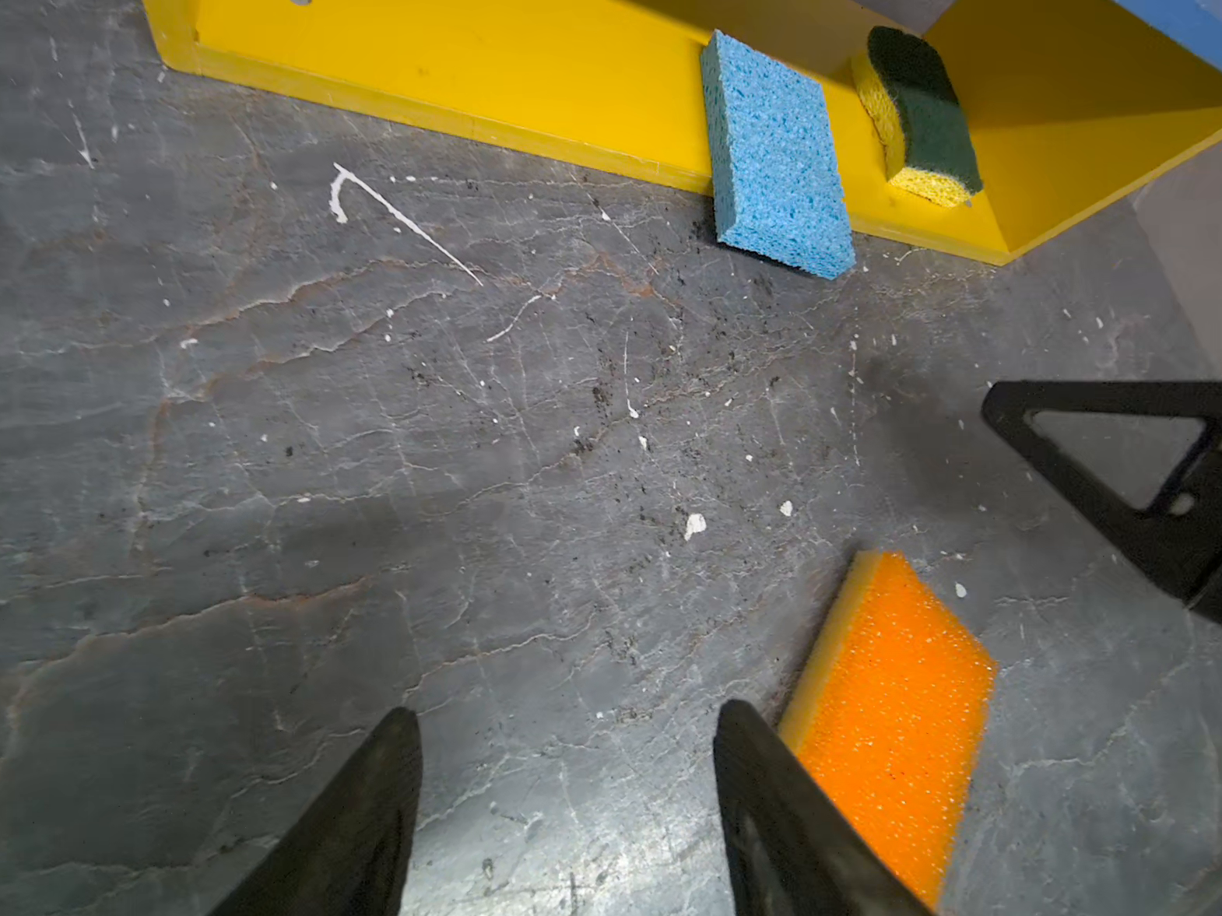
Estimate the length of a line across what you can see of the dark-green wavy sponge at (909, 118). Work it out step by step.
True size: about 6.2 cm
Endpoints: (876, 130), (960, 102)
Size in pixels = sqrt((960 - 876)^2 + (130 - 102)^2) = 89 px
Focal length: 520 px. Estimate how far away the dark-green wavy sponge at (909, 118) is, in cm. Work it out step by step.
Depth = focal length * true size / size in pixels = 520 * 6.2 / 89 = 36.2 cm
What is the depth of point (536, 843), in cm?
16.1
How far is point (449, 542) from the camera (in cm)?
17.8
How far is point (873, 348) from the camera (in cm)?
30.0
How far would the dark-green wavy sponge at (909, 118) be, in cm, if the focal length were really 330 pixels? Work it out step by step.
Depth = focal length * true size / size in pixels = 330 * 6.2 / 89 = 23.0 cm
